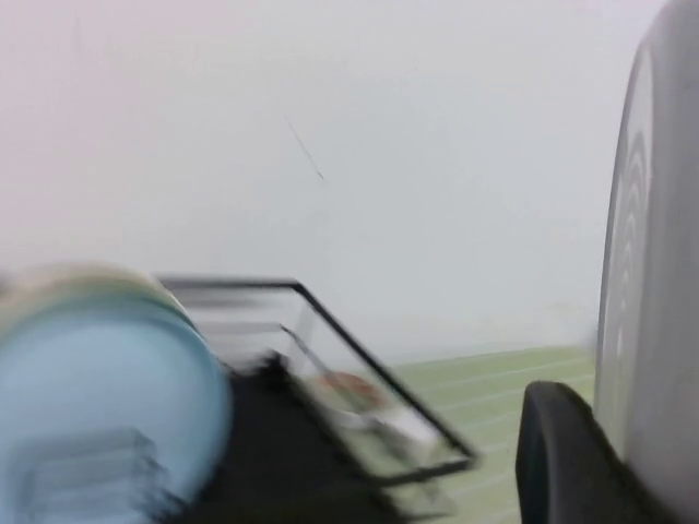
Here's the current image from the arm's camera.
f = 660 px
Query: Does the surface at <155, 265> sit beyond the 490mm mark from the camera? (yes/no)
Result: Yes
Query: Which of the surface at <406, 55> and the light blue plate seen at <98, 415> is the camera farther from?
Result: That's the surface at <406, 55>.
Query: In this image, which is closer: the surface at <338, 34> or the surface at <419, 330>?
Result: The surface at <338, 34> is closer to the camera.
